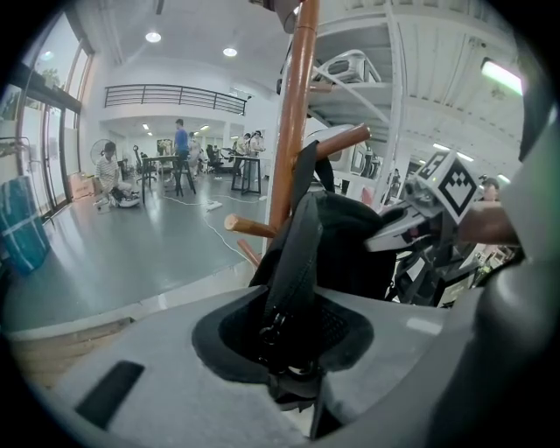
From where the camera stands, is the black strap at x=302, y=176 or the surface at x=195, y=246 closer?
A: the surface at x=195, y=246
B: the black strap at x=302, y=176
B
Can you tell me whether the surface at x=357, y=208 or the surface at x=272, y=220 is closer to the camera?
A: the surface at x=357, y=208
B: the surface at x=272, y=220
A
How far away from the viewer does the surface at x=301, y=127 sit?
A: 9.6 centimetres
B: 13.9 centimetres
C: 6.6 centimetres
B
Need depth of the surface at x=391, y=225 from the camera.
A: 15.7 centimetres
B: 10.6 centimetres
A
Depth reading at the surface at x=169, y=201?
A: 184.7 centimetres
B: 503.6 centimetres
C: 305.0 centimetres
A
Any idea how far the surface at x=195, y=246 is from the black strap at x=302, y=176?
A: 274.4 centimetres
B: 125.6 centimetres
B
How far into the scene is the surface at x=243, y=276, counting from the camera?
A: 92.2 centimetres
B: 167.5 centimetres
A
